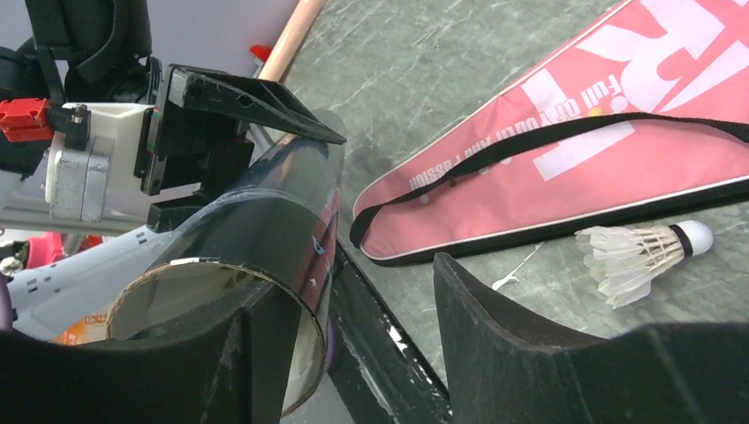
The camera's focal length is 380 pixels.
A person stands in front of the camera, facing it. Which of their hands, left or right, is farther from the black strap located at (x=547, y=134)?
right
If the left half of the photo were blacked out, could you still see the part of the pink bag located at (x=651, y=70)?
yes
